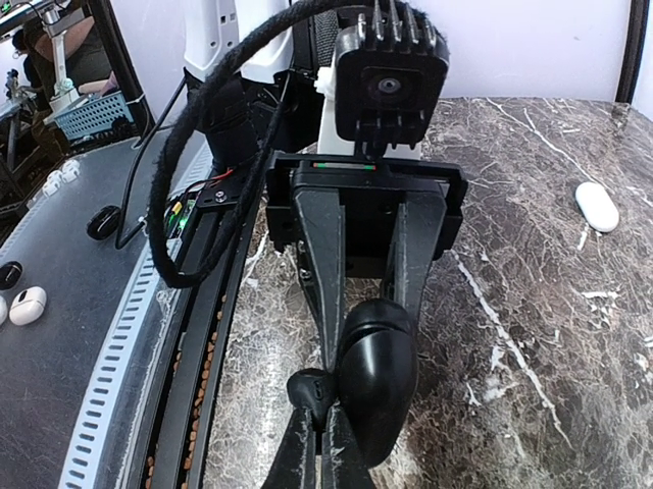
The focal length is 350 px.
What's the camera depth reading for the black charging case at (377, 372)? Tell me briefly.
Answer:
It's about 9.4 cm away.
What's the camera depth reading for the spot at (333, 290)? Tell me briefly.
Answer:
It's about 13.3 cm away.
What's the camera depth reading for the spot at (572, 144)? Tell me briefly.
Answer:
It's about 39.0 cm away.
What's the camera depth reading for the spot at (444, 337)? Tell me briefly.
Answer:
It's about 23.8 cm away.
